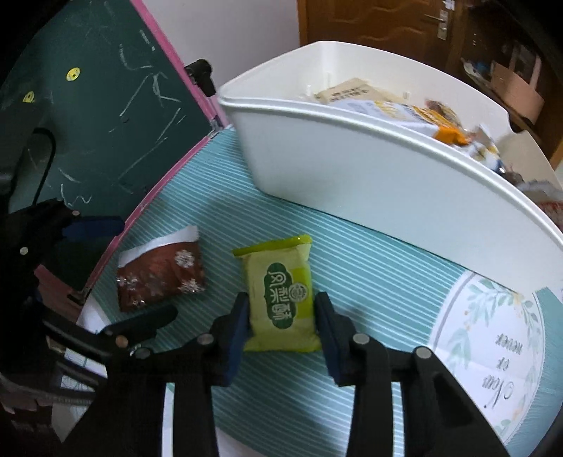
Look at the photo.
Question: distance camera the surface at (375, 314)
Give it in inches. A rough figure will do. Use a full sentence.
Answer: The surface at (375, 314) sits 5 inches from the camera.

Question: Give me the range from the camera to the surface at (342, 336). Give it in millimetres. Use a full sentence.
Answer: Looking through the camera, the surface at (342, 336) is about 75 millimetres away.

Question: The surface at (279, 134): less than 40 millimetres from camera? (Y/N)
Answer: N

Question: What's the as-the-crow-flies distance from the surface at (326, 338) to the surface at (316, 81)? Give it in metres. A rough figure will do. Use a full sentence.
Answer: As the crow flies, the surface at (326, 338) to the surface at (316, 81) is 0.27 metres.

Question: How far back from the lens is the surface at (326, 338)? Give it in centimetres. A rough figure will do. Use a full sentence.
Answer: The estimated depth of the surface at (326, 338) from the camera is 8 centimetres.

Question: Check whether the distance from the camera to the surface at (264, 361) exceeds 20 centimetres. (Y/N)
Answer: N

